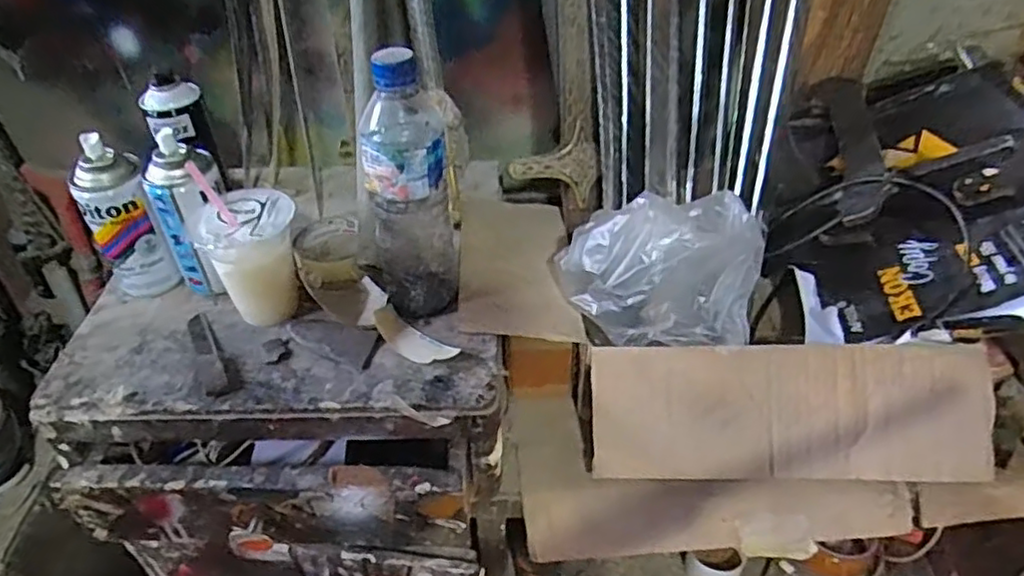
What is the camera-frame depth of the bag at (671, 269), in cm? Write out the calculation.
Edges: (553, 269), (761, 269)
Real size parallel to the image plane ≈ 17.7 cm
Size in the image = 761 - 553 = 208 px
Focal length ≈ 670 px
Depth = focal length × real size / size in the image = 670 × 17.7 / 208 = 57.0 cm
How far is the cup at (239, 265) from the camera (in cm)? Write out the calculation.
Edges: (252, 188), (252, 325)
Real size parallel to the image plane ≈ 12.3 cm
Size in the image = 325 - 188 = 137 px
Depth = focal length × real size / size in the image = 670 × 12.3 / 137 = 60.2 cm
